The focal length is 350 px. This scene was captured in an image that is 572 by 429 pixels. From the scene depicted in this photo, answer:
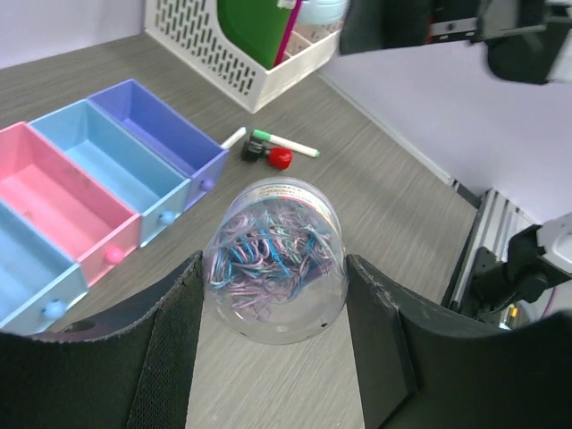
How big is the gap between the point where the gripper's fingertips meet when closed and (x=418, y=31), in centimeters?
24.5

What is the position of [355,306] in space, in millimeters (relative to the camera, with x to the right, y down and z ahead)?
(24, 31, 121)

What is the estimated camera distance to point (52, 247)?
0.32 m

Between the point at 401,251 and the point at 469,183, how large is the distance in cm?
37.2

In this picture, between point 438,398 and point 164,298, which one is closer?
point 438,398

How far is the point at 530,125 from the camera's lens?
0.70 m

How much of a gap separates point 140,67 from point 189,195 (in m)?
0.29

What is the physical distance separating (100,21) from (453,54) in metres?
0.65

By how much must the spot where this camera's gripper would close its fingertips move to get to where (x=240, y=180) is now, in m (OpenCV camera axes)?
(-0.067, -0.072, 0.389)

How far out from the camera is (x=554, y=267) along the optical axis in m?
0.48

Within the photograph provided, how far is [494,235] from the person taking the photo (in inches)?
28.17

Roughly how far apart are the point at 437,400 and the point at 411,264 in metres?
0.55

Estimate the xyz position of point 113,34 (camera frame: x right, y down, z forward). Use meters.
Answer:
(-0.296, -0.312, 0.595)

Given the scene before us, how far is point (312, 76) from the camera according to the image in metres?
0.77

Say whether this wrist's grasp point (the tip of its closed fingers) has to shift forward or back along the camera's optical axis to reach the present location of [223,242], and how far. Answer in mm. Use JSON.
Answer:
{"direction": "back", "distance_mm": 20}

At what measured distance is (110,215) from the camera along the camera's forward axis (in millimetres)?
398

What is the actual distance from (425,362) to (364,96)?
0.86 metres

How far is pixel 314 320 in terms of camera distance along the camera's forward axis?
13.5 cm

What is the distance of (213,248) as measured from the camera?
0.433ft

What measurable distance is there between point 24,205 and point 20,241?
4.7 cm

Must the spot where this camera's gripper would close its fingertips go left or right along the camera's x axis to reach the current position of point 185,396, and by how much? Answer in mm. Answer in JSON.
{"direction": "left", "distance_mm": 28}

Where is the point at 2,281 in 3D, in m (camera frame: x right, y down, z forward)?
(-0.285, 0.066, 0.348)

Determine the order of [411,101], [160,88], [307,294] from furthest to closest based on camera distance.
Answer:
[411,101], [160,88], [307,294]

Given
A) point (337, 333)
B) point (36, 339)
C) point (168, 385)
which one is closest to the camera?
point (36, 339)

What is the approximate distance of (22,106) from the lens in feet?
1.52

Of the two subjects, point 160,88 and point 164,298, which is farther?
point 160,88

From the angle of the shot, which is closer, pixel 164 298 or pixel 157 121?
pixel 164 298
